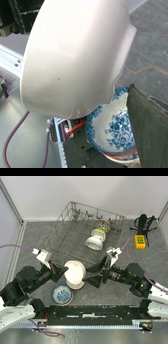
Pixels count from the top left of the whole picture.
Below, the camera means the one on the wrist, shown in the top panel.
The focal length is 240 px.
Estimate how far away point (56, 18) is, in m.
0.131
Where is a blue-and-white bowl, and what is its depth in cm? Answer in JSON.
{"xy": [109, 125], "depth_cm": 43.0}
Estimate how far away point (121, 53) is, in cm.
14.4
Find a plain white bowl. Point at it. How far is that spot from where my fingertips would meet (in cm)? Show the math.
Where the fingertips would meet: pixel (57, 92), depth ≈ 15.0 cm
Plain white bowl: pixel (76, 41), depth ≈ 13.0 cm
Forward = object depth − fingertip depth = 13.0 − 15.0 = -2.0 cm
Right of the fingertips ≈ 1.0 cm
Down from the fingertips ≈ -2.9 cm
Total distance = √(forward² + right² + down²) = √((-2.0)² + 1.0² + (-2.9)²) = 3.7 cm
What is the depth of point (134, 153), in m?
0.347
